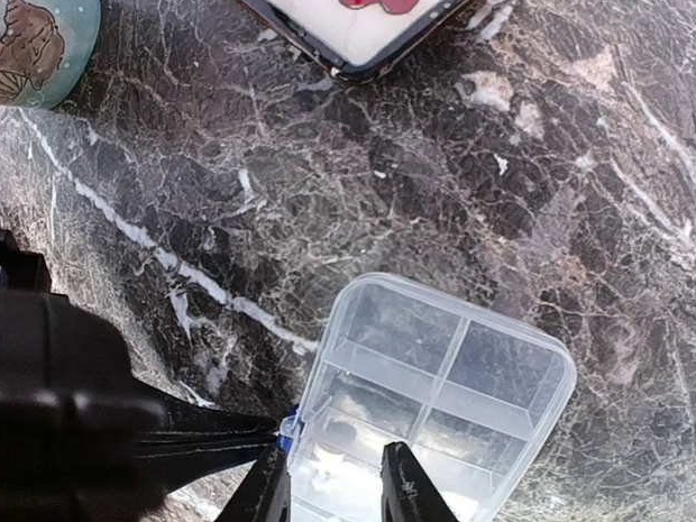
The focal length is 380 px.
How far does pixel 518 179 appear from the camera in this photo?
0.10 metres

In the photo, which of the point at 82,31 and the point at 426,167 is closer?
the point at 426,167

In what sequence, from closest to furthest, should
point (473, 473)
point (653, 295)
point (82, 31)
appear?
point (653, 295), point (473, 473), point (82, 31)

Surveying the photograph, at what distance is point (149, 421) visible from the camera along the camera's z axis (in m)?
0.08

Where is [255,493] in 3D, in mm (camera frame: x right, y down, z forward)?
(-19, 47, 67)

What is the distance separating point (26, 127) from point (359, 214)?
22.0cm

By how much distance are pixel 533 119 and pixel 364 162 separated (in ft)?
0.17

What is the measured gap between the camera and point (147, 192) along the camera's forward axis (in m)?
0.14

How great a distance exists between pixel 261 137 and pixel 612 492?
173 mm

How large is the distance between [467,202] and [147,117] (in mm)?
128

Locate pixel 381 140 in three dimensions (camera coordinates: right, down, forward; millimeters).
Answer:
(10, -36, 110)

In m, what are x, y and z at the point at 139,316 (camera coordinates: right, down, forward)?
(-0.088, 0.023, 0.145)

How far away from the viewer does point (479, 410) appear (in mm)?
107

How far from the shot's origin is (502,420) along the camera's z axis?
10.5 centimetres

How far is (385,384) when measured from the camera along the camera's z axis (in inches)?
4.55

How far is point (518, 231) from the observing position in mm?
101

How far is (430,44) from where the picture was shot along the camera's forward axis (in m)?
0.10

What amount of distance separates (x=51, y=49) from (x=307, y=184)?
0.15 meters

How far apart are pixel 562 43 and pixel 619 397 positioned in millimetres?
109

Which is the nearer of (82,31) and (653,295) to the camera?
(653,295)

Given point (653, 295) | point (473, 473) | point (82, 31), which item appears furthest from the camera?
point (82, 31)

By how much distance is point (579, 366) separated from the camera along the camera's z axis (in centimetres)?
9.8
